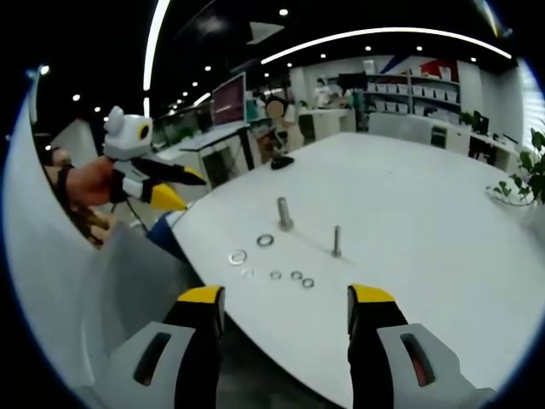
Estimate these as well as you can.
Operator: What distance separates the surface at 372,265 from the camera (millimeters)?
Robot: 253mm
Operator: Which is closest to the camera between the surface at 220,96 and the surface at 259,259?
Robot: the surface at 259,259
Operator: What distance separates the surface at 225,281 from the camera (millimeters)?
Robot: 282mm
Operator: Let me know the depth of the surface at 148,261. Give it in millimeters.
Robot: 247mm
